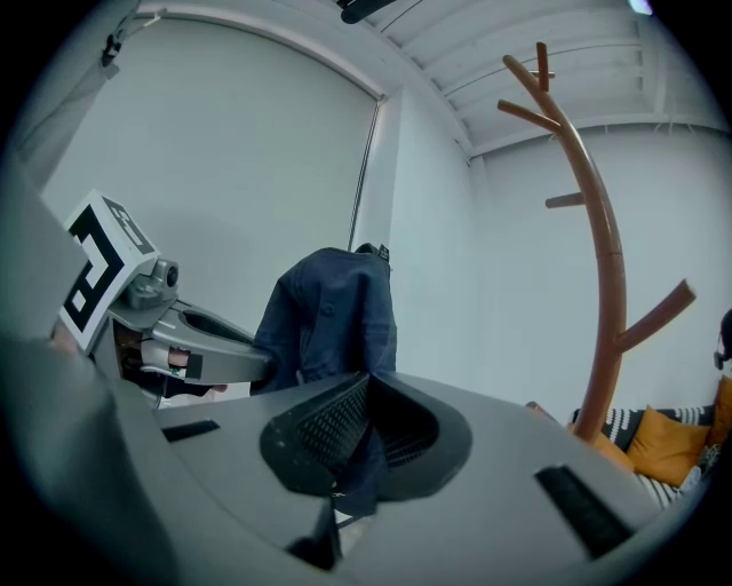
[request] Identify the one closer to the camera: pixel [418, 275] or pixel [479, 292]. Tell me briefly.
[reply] Should be pixel [418, 275].
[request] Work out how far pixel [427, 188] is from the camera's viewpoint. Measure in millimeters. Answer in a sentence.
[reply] Its depth is about 788 mm.
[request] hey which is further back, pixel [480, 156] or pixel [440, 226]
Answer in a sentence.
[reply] That's pixel [480, 156].
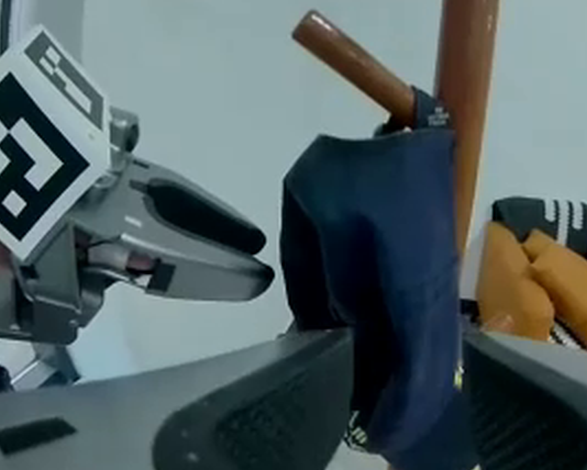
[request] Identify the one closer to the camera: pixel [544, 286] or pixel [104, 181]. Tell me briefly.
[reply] Should be pixel [104, 181].
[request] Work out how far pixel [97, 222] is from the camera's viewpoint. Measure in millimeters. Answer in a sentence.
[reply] Its depth is about 171 mm.
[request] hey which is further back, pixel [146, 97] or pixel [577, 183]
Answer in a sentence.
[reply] That's pixel [577, 183].
